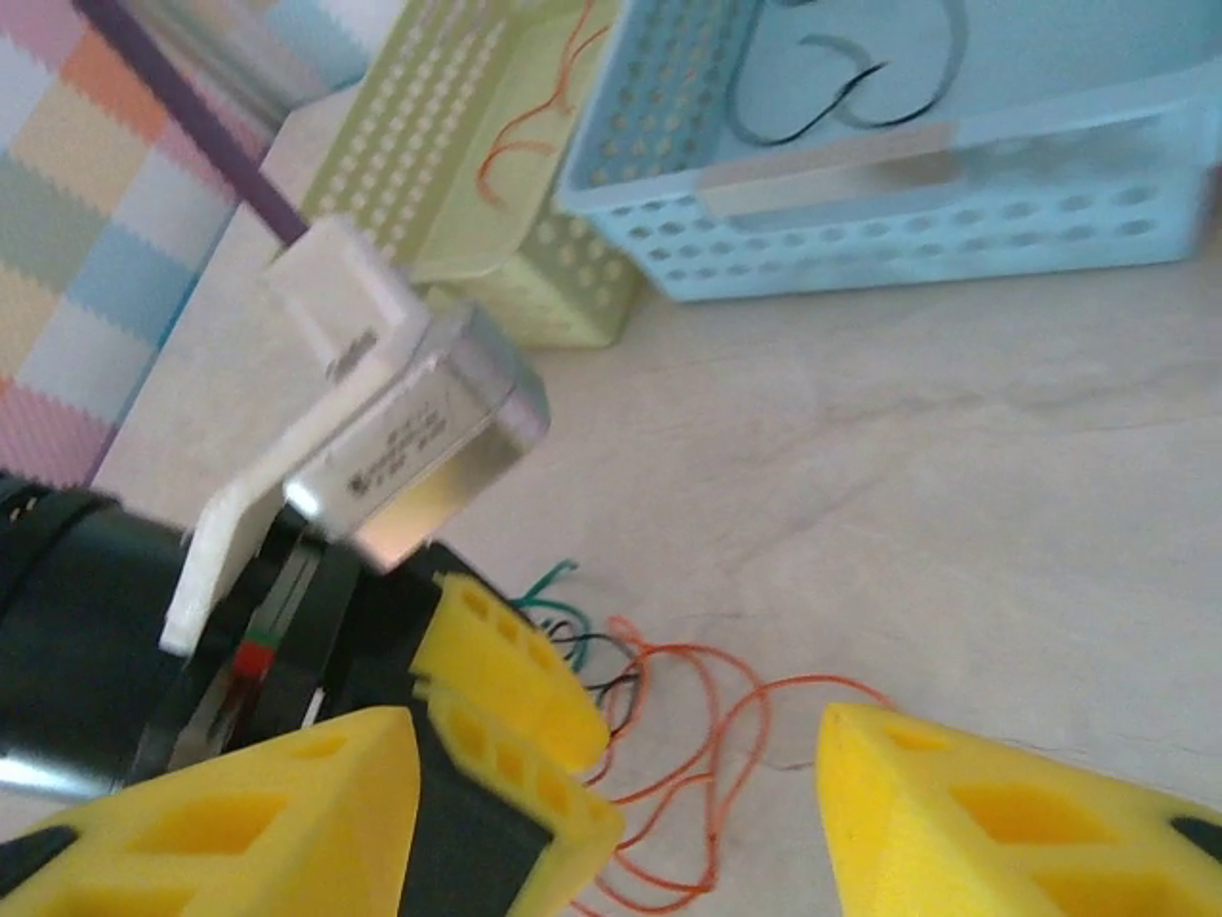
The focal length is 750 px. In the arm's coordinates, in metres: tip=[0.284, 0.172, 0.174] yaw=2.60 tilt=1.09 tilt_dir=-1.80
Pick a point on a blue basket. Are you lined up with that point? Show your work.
Blue basket: pixel (1066, 151)
Where the gripper would land if lowered vertically: (910, 839)
Gap right in the picture ≈ 0.091 m
Gap up in the picture ≈ 0.157 m
Picture right, in the arm's axes = (cos(yaw), sin(yaw)) = (cos(2.60), sin(2.60)) = (-0.857, 0.516)
Picture up, in the arm's axes = (-sin(yaw), cos(yaw)) = (-0.516, -0.857)
Move = gap right * picture right + gap up * picture up = 0.091 * (-0.857, 0.516) + 0.157 * (-0.516, -0.857) = (-0.159, -0.088) m
New position = tip + move = (0.284, 0.172) + (-0.159, -0.088) = (0.125, 0.084) m
Distance to move = sqrt((-0.159)^2 + (-0.088)^2) = 0.182 m
Lined up (within 0.02 m)? 0.182 >= 0.02, so no
